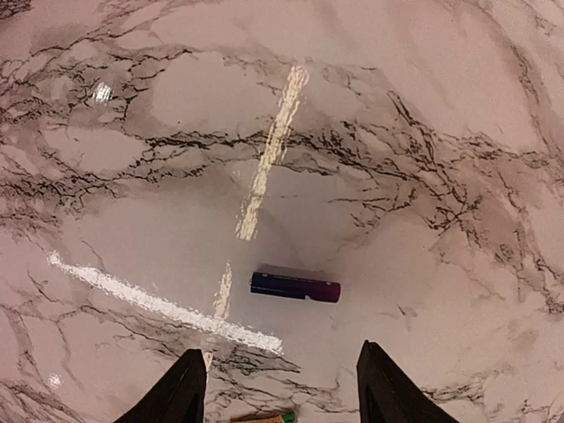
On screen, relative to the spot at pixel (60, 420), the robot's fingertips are higher.
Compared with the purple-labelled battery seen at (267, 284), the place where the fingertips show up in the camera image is lower.
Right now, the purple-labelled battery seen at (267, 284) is 0.049 m from the gripper tips.
